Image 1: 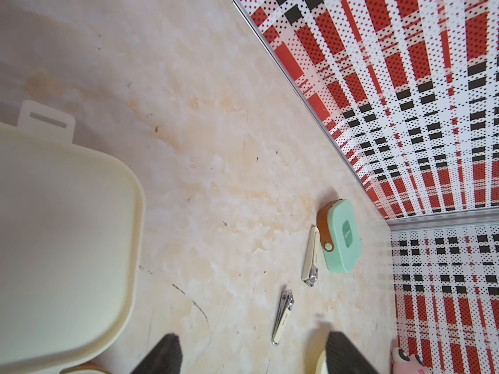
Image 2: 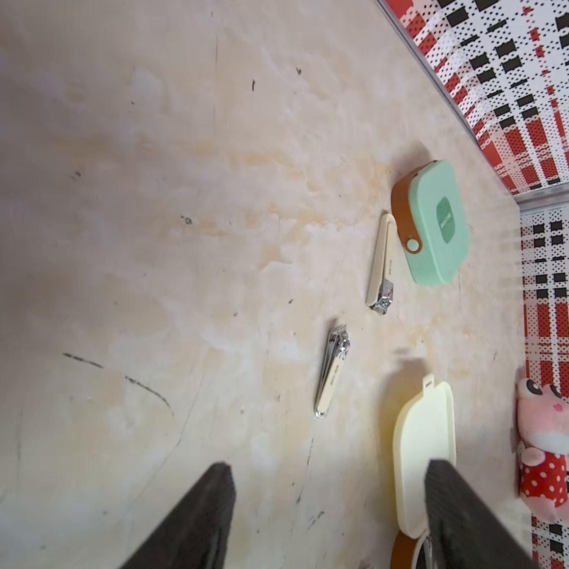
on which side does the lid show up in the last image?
right
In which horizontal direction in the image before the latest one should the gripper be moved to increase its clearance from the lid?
right
